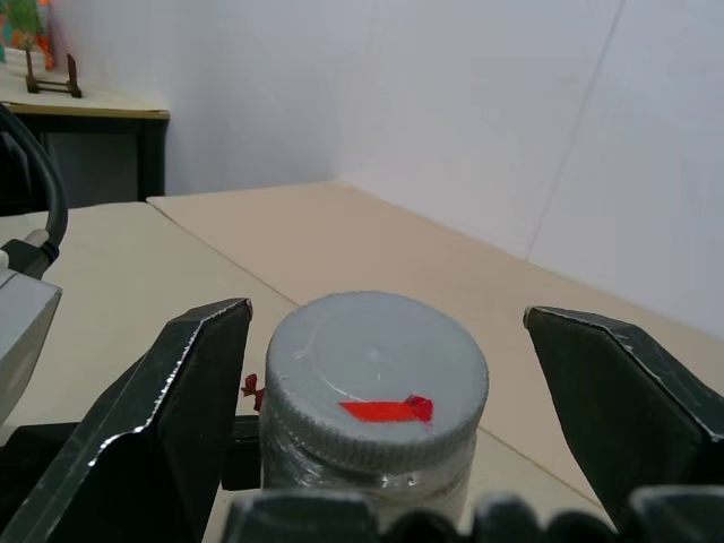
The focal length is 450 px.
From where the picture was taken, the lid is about 79 mm away.
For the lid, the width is 39 mm.
